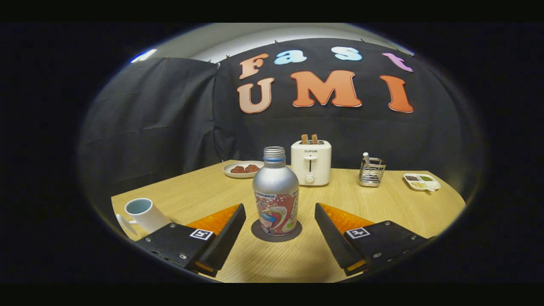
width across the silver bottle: 0.067 m.
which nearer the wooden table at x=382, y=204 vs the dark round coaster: The dark round coaster.
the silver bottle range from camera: 0.188 m.
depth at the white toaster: 0.423 m.
